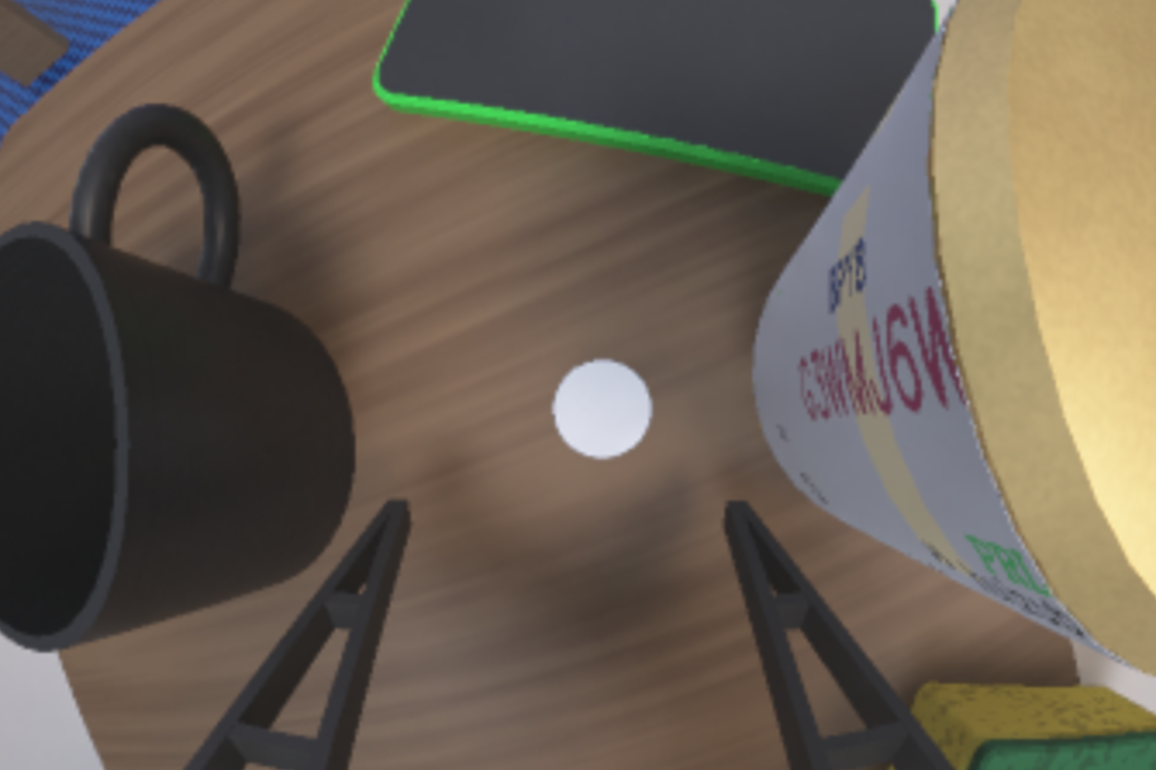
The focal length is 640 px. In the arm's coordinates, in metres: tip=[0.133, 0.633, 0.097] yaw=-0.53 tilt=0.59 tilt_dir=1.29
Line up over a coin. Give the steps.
Coin: at (602, 409)
Where the gripper would land: (583, 503)
Offset right in the image ≈ 0.004 m
Offset up in the image ≈ 0.022 m
Image right, in the arm's axes = (cos(yaw), sin(yaw)) = (cos(-0.53), sin(-0.53)) = (0.863, -0.506)
Image up, in the arm's axes = (-sin(yaw), cos(yaw)) = (0.506, 0.863)
Move = offset right × image right + offset up × image up = 0.004 × (0.863, -0.506) + 0.022 × (0.506, 0.863) = (0.015, 0.017) m
New position = tip + move = (0.133, 0.633) + (0.015, 0.017) = (0.148, 0.650) m
Distance to move = √(0.015² + 0.017²) = 0.023 m
Lined up already (within 0.02 m)? 0.023 ≥ 0.02, so no
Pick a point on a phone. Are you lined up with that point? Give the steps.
Phone: at (657, 43)
Where the gripper would land: (583, 503)
Offset right in the image ≈ 0.020 m
Offset up in the image ≈ 0.111 m
Image right, in the arm's axes = (cos(yaw), sin(yaw)) = (cos(-0.53), sin(-0.53)) = (0.863, -0.506)
Image up, in the arm's axes = (-sin(yaw), cos(yaw)) = (0.506, 0.863)
Move = offset right × image right + offset up × image up = 0.020 × (0.863, -0.506) + 0.111 × (0.506, 0.863) = (0.073, 0.086) m
New position = tip + move = (0.133, 0.633) + (0.073, 0.086) = (0.206, 0.719) m
Distance to move = √(0.073² + 0.086²) = 0.113 m
Lined up (within 0.02 m)? 0.113 ≥ 0.02, so no
